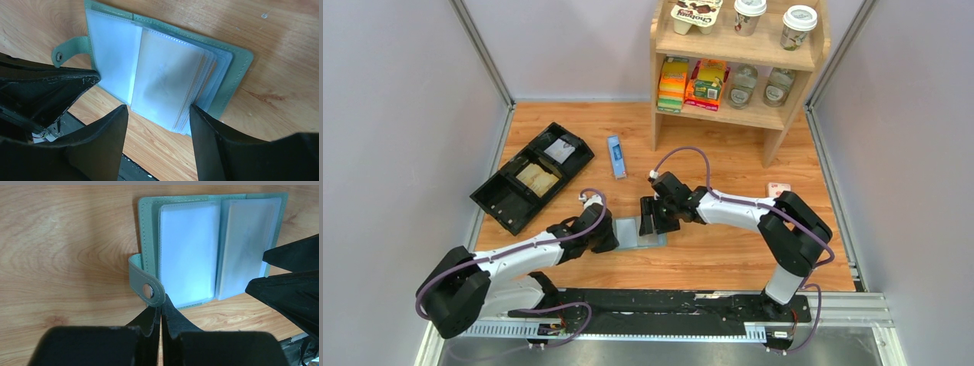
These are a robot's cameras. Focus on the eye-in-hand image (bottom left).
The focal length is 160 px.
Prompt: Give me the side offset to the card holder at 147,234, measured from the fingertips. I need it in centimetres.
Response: 1.0 centimetres left

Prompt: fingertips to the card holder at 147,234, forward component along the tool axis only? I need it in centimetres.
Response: about 2.4 centimetres

